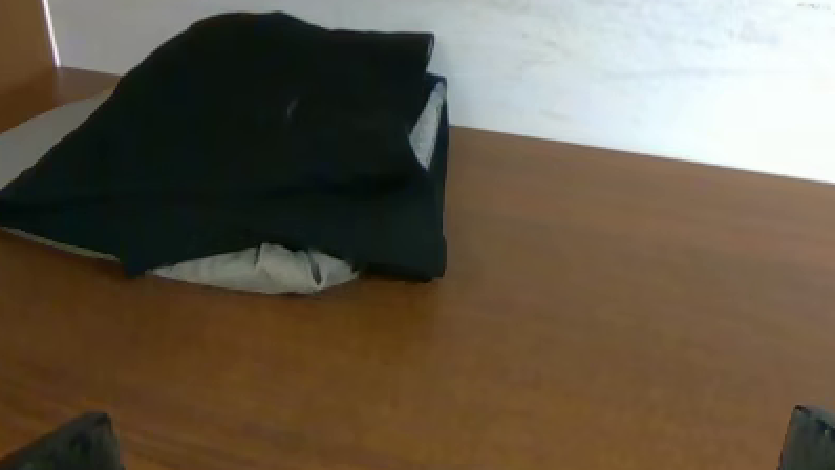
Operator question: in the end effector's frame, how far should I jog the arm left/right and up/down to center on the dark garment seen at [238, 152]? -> Shift 14.6cm to the left and 9.5cm down.
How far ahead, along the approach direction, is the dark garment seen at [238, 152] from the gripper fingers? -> Still 35.0cm.
